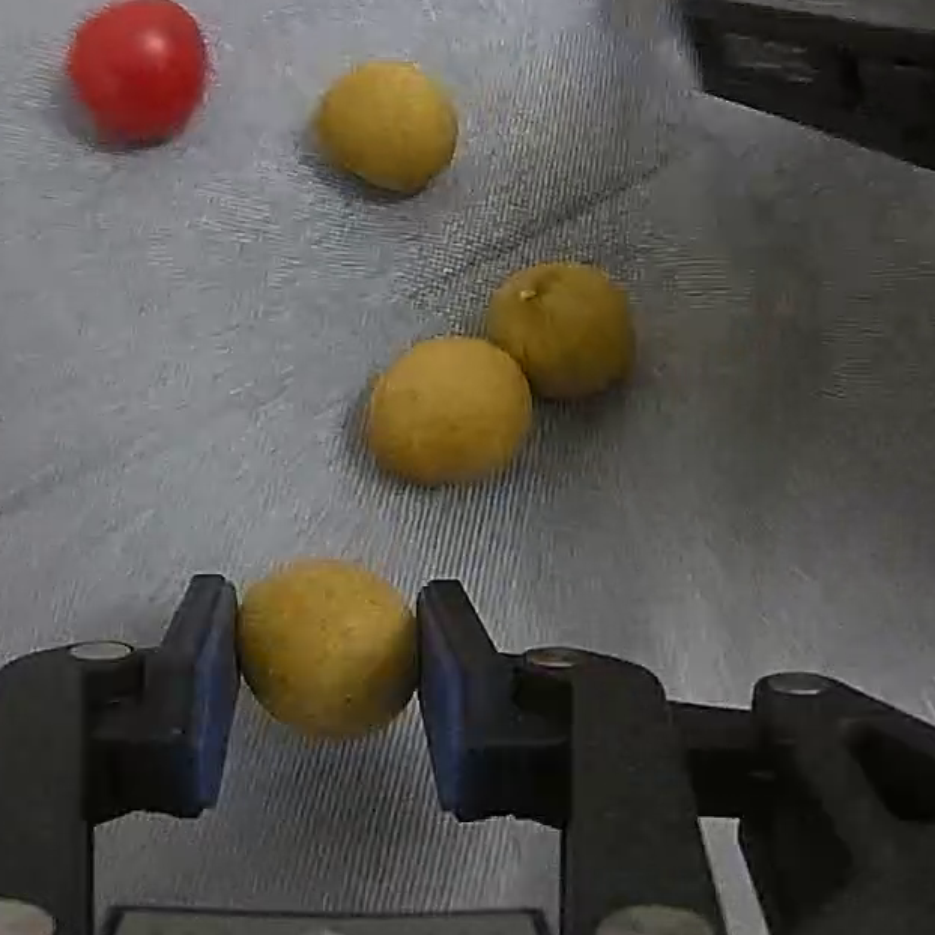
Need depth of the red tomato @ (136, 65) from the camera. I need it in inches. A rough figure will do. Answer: about 9 in
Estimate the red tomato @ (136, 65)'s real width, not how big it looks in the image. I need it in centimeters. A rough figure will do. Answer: about 3 cm
